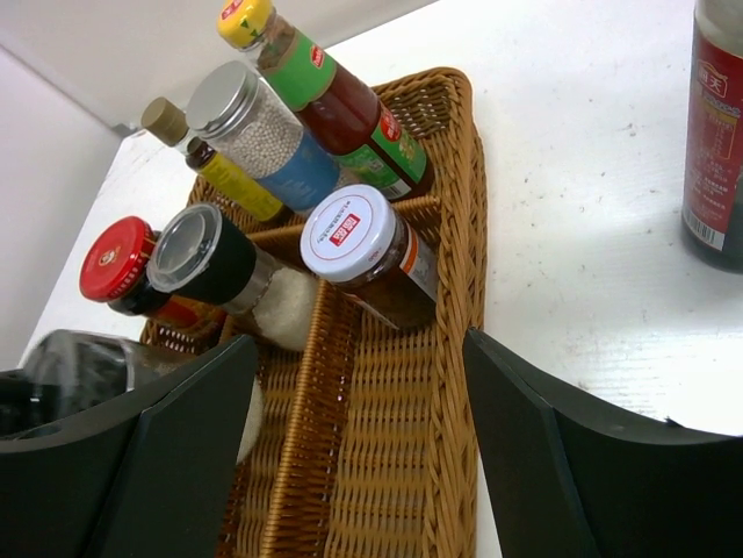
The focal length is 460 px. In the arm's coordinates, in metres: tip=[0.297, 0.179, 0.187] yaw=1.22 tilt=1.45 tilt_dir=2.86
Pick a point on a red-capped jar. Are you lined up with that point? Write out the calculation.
Red-capped jar: at (112, 273)
Going straight down, the gripper lands at: (506, 441)
Error right in the image ≈ -0.206 m
Error up in the image ≈ 0.106 m
Image right, in the arm's axes = (cos(yaw), sin(yaw)) = (cos(1.22), sin(1.22)) = (0.344, 0.939)
Image up, in the arm's axes = (-sin(yaw), cos(yaw)) = (-0.939, 0.344)
Move = error right × image right + error up × image up = -0.206 × (0.344, 0.939) + 0.106 × (-0.939, 0.344) = (-0.170, -0.157) m
New position = tip + move = (0.297, 0.179) + (-0.170, -0.157) = (0.127, 0.022) m
Length of the move = √((-0.170)² + (-0.157)²) = 0.231 m
Lined up (within 0.02 m)? 0.231 ≥ 0.02, so no
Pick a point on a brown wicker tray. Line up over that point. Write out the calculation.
Brown wicker tray: at (360, 467)
Going straight down, the gripper lands at: (506, 441)
Error right in the image ≈ -0.097 m
Error up in the image ≈ -0.006 m
Image right, in the arm's axes = (cos(yaw), sin(yaw)) = (cos(1.22), sin(1.22)) = (0.344, 0.939)
Image up, in the arm's axes = (-sin(yaw), cos(yaw)) = (-0.939, 0.344)
Move = error right × image right + error up × image up = -0.097 × (0.344, 0.939) + (-0.006) × (-0.939, 0.344) = (-0.028, -0.093) m
New position = tip + move = (0.297, 0.179) + (-0.028, -0.093) = (0.269, 0.086) m
Length of the move = √((-0.028)² + (-0.093)²) = 0.097 m
Lined up to begin with (within 0.02 m)? 0.097 ≥ 0.02, so no
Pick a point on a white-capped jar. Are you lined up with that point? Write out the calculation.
White-capped jar: at (360, 244)
Going straight down, the gripper lands at: (506, 441)
Error right in the image ≈ -0.036 m
Error up in the image ≈ 0.091 m
Image right, in the arm's axes = (cos(yaw), sin(yaw)) = (cos(1.22), sin(1.22)) = (0.344, 0.939)
Image up, in the arm's axes = (-sin(yaw), cos(yaw)) = (-0.939, 0.344)
Move = error right × image right + error up × image up = -0.036 × (0.344, 0.939) + 0.091 × (-0.939, 0.344) = (-0.098, -0.002) m
New position = tip + move = (0.297, 0.179) + (-0.098, -0.002) = (0.199, 0.177) m
Length of the move = √((-0.098)² + (-0.002)²) = 0.098 m
Lined up (within 0.02 m)? 0.098 ≥ 0.02, so no
